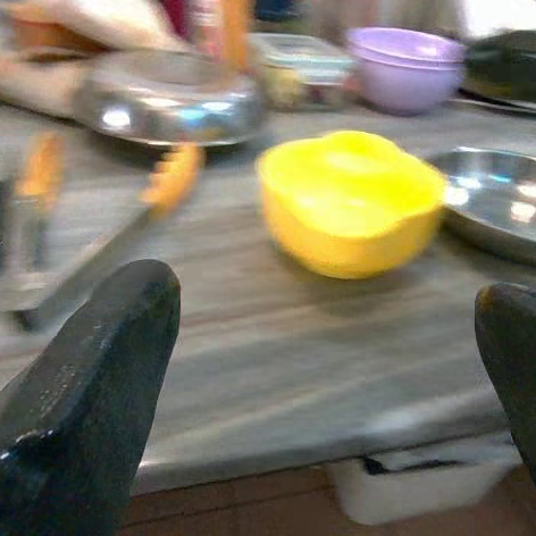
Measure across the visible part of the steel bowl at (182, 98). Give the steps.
Actual size ~ 15.2 cm
Endpoints: (74, 98), (262, 98)
Size in the image = 262 - 74 = 188 px
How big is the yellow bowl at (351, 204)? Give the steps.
Actual size ~ 10.3 cm
Endpoints: (265, 217), (443, 191)
Size in the image = sqrt((443 - 265)**2 + (217 - 191)**2) = 180 px
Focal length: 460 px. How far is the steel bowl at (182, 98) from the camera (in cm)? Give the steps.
Depth = focal length * actual size / size in the image = 460 * 15.2 / 188 = 37.2 cm
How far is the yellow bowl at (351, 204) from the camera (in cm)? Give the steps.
Depth = focal length * actual size / size in the image = 460 * 10.3 / 180 = 26.3 cm
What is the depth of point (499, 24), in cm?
56.7
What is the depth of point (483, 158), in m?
0.350
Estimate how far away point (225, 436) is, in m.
0.183
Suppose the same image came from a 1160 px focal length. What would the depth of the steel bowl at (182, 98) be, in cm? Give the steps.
Depth = focal length * actual size / size in the image = 1160 * 15.2 / 188 = 93.8 cm
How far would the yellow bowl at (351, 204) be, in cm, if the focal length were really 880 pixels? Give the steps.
Depth = focal length * actual size / size in the image = 880 * 10.3 / 180 = 50.4 cm
